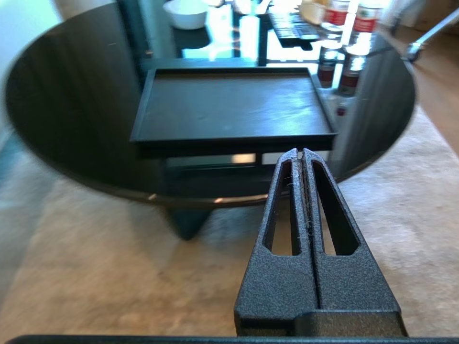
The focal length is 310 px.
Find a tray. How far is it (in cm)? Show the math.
Location: (214, 111)
Endpoints: (137, 113), (327, 111)
Size in the image = sqrt((327 - 137)^2 + (113 - 111)^2) = 190 px
Real size ≈ 36.5 cm
Distance from the camera = focal length * real size / size in the image = 310 * 36.5 / 190 = 59.6 cm
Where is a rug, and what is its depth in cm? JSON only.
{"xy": [108, 277], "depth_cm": 82.1}
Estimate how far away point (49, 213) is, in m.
0.950
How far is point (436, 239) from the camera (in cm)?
96.1
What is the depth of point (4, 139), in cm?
96.6
